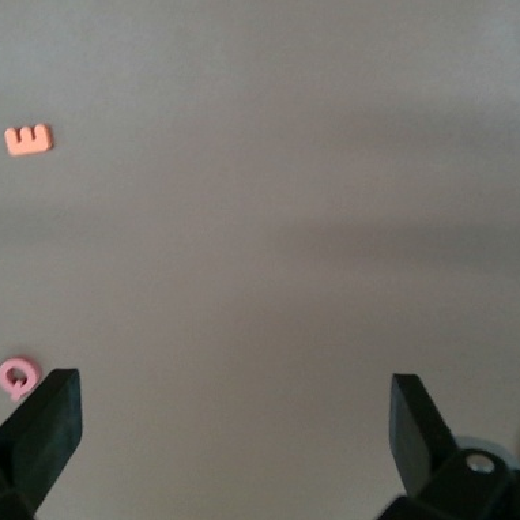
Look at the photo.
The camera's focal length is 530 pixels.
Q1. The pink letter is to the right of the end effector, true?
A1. no

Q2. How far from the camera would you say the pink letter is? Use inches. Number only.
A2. 17.9

